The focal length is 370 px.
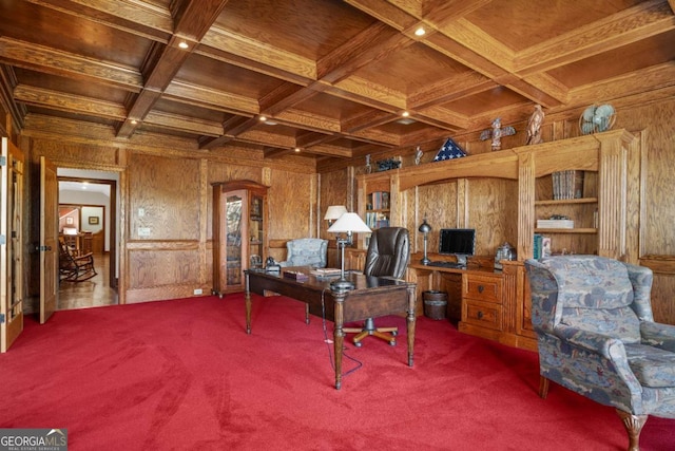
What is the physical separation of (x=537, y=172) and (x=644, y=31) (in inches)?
56.9

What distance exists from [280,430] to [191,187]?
4.91m

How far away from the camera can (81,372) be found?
2959 mm

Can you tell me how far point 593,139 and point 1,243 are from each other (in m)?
5.48

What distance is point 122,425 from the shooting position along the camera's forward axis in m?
2.16

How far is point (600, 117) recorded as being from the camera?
348 centimetres

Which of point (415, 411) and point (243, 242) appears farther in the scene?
point (243, 242)

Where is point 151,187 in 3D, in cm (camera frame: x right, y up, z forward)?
(-293, 60, 584)

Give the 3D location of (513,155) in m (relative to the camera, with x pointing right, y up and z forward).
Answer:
(1.88, 0.75, 3.97)

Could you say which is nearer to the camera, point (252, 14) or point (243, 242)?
point (252, 14)

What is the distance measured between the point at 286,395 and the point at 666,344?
2432 millimetres

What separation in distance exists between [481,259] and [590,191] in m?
1.39

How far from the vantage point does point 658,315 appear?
3.34 metres

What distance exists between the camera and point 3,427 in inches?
84.0

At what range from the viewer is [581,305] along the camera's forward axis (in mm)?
2459

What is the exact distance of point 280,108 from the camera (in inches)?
161

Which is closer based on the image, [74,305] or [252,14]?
[252,14]

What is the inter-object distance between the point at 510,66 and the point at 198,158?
4.91 m

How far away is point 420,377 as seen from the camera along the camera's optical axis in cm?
286

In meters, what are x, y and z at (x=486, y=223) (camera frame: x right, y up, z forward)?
(1.88, 0.03, 4.66)

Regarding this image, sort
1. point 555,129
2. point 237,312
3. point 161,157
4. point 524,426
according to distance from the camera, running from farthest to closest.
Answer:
point 161,157, point 237,312, point 555,129, point 524,426

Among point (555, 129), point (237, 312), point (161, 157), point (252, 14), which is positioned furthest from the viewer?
point (161, 157)

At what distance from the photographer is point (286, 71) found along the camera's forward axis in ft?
10.3
